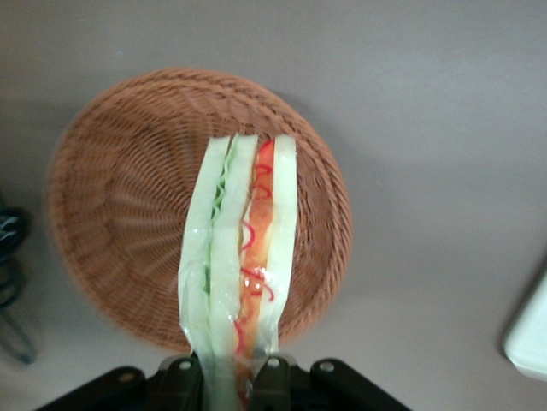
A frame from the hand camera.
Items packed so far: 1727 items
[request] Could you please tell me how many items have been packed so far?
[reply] 1727 items
[request] Depth reading at the wrapped sandwich located at (x=243, y=257)? Measure in centimetres.
[reply] About 13.5 centimetres.
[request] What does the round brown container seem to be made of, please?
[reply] Woven wicker
[request] What is the depth value of the reddish-brown wicker basket located at (x=120, y=215)? Measure in centimetres.
[reply] The reddish-brown wicker basket located at (x=120, y=215) sits about 35.5 centimetres away.
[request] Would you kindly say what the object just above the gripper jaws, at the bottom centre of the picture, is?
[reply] A wrapped sandwich
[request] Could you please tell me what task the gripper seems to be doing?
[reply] The gripper seems to be picking up or placing an item at a round container.
